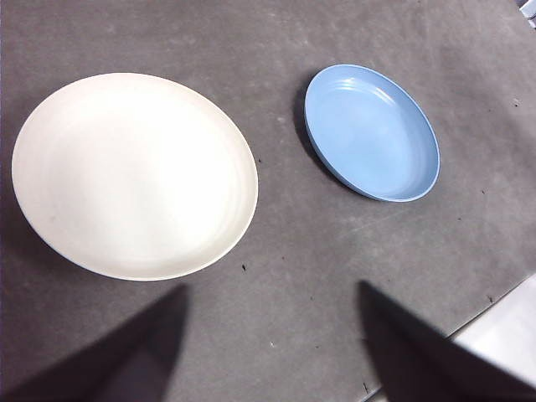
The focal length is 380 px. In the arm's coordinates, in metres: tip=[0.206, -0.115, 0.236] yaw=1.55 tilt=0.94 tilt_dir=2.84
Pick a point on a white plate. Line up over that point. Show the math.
White plate: pixel (135, 175)
Going straight down, the gripper lands at: (177, 373)
Error right in the image ≈ -0.061 m
Error up in the image ≈ 0.162 m
Image right, in the arm's axes = (cos(yaw), sin(yaw)) = (cos(1.55), sin(1.55)) = (0.021, 1.000)
Image up, in the arm's axes = (-sin(yaw), cos(yaw)) = (-1.000, 0.021)
Move = error right * image right + error up * image up = -0.061 * (0.021, 1.000) + 0.162 * (-1.000, 0.021) = (-0.163, -0.058) m
Goal = tip + move = (0.206, -0.115) + (-0.163, -0.058) = (0.043, -0.173) m
Length of the move = sqrt((-0.163)^2 + (-0.058)^2) = 0.173 m
Lined up before the move (within 0.02 m)? 0.173 >= 0.02, so no
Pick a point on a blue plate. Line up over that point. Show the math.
Blue plate: pixel (371, 134)
Going straight down, the gripper lands at: (177, 373)
Error right in the image ≈ 0.212 m
Error up in the image ≈ 0.293 m
Image right, in the arm's axes = (cos(yaw), sin(yaw)) = (cos(1.55), sin(1.55)) = (0.021, 1.000)
Image up, in the arm's axes = (-sin(yaw), cos(yaw)) = (-1.000, 0.021)
Move = error right * image right + error up * image up = 0.212 * (0.021, 1.000) + 0.293 * (-1.000, 0.021) = (-0.289, 0.218) m
Goal = tip + move = (0.206, -0.115) + (-0.289, 0.218) = (-0.083, 0.103) m
Length of the move = sqrt((-0.289)^2 + 0.218^2) = 0.362 m
Lined up before the move (within 0.02 m)? 0.362 >= 0.02, so no
